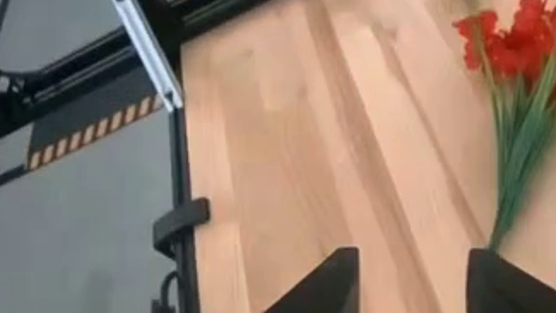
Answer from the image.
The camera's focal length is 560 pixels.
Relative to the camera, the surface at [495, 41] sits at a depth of 0.431 m.
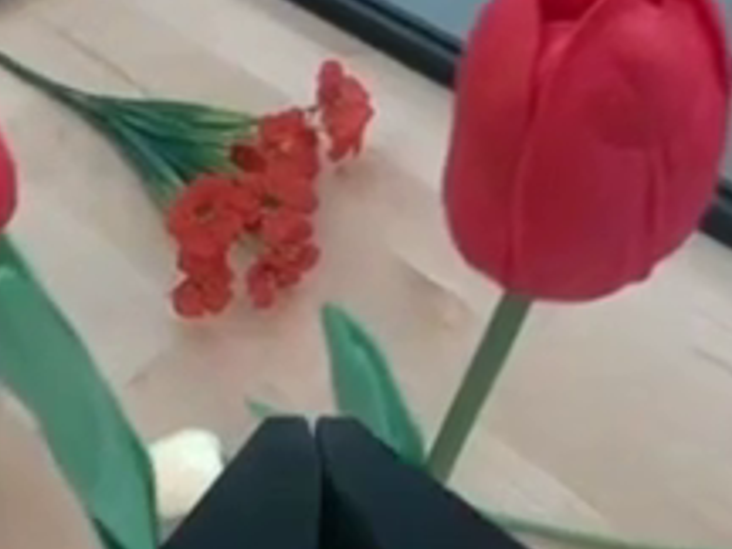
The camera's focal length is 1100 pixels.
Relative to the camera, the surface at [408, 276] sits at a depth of 0.542 m.
